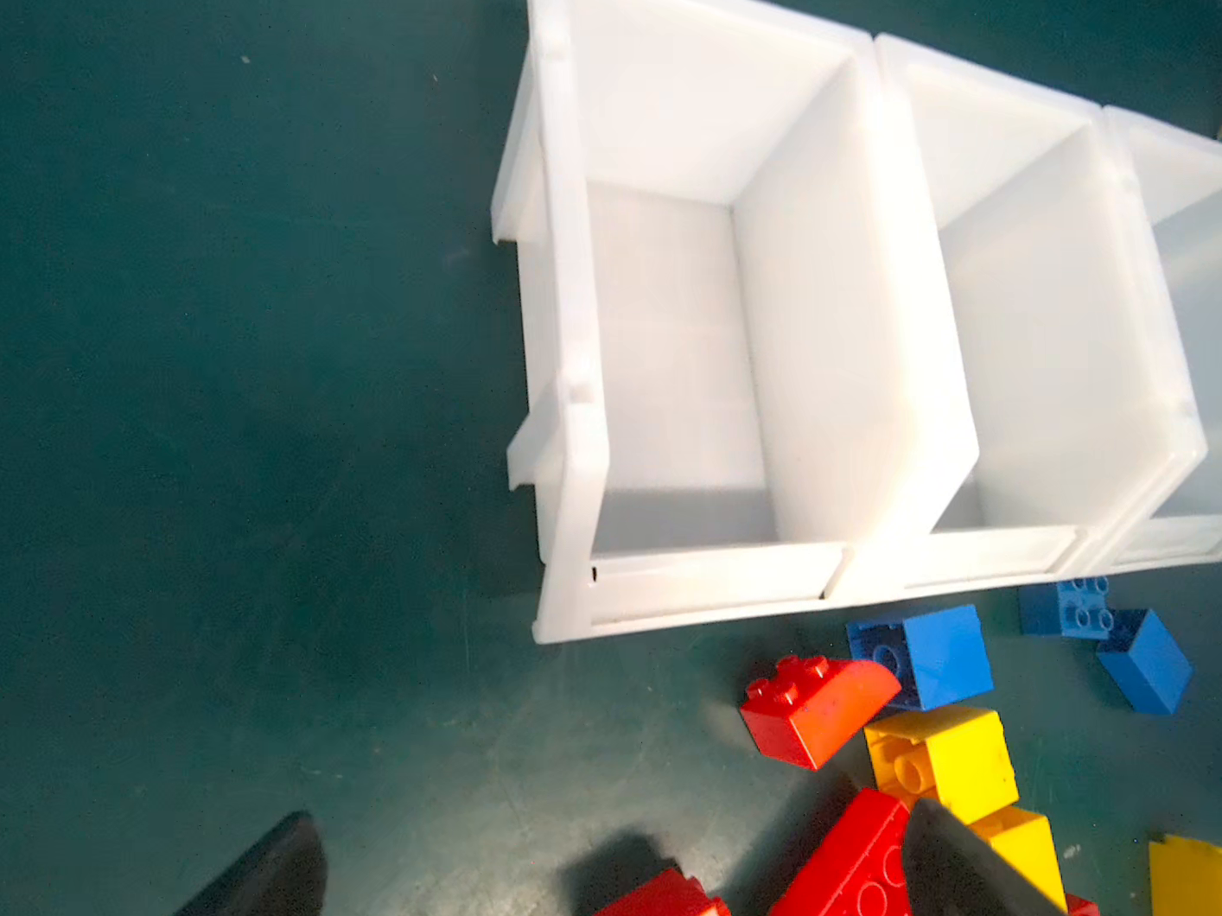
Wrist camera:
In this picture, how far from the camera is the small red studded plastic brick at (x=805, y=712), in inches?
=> It's 7.7 inches away.
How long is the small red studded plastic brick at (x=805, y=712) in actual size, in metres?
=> I'd say 0.046 metres.
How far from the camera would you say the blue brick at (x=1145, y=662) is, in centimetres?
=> Looks like 28.5 centimetres.
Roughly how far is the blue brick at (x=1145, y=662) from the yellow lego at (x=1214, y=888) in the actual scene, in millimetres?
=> It comes to 93 millimetres.
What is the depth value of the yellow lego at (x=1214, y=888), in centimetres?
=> The yellow lego at (x=1214, y=888) sits about 26.2 centimetres away.
